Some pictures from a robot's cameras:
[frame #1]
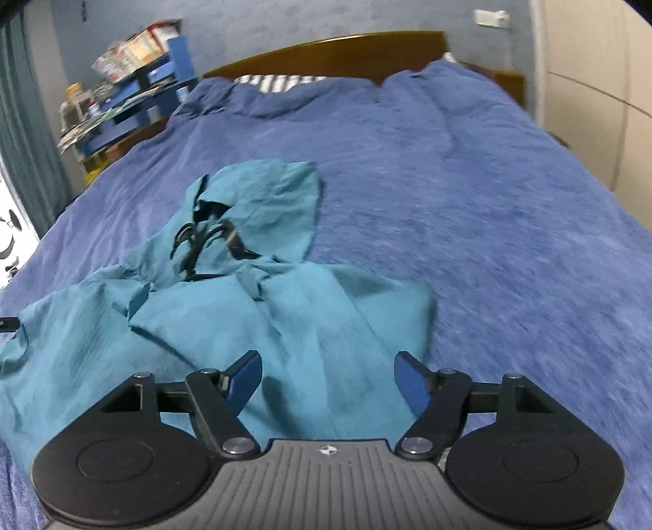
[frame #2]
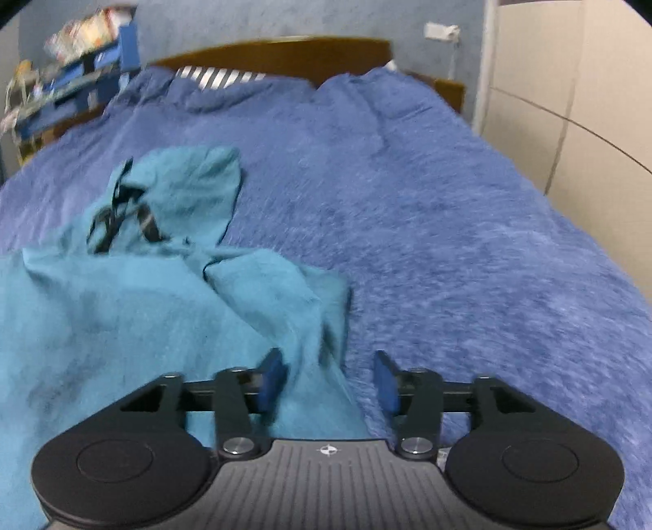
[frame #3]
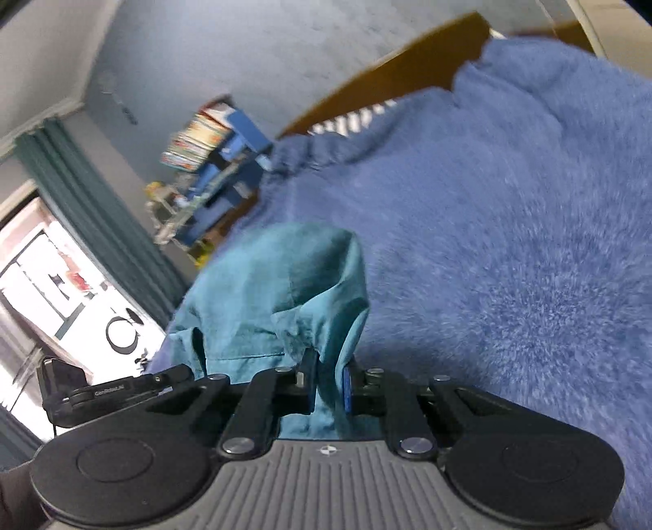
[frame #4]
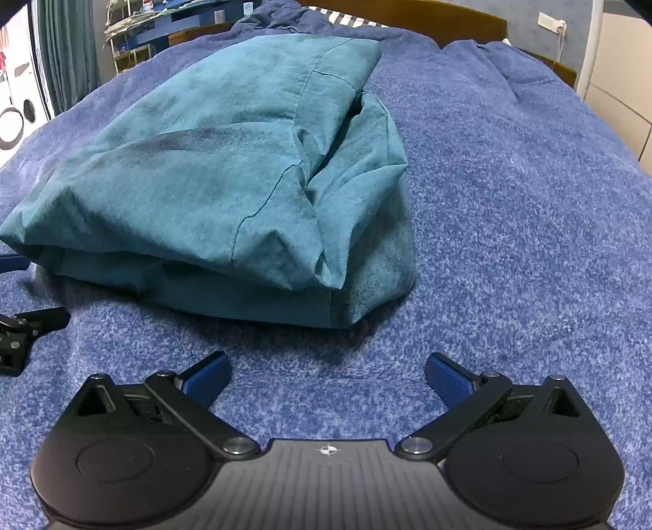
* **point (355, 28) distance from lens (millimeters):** 1256
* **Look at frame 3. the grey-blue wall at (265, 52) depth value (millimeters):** 1565
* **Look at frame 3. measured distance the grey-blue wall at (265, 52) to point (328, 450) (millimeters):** 2211
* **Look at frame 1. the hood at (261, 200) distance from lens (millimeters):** 465
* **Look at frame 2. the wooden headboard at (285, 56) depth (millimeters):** 1366
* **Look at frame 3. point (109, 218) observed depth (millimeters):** 2233
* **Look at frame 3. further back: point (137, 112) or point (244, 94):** point (137, 112)
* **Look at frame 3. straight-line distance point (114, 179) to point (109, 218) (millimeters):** 557
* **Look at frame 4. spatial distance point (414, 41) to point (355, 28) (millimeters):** 342
